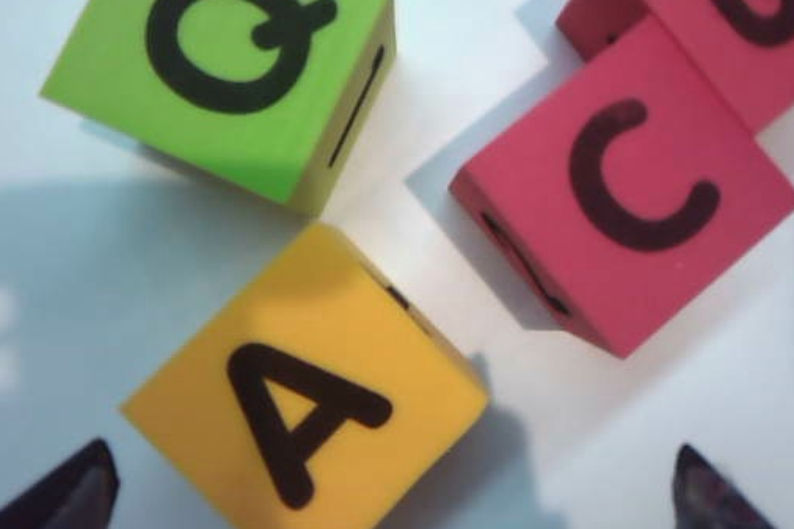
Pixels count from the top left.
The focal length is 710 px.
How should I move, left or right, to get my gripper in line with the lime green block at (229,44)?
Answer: Left
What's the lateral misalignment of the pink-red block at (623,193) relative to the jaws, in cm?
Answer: 4.1 cm right
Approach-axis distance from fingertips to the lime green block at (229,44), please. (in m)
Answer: 0.070 m
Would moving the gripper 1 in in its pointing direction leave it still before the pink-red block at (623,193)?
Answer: Yep
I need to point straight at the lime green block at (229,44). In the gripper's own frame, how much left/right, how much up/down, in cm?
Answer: 3.6 cm left; 3.5 cm up
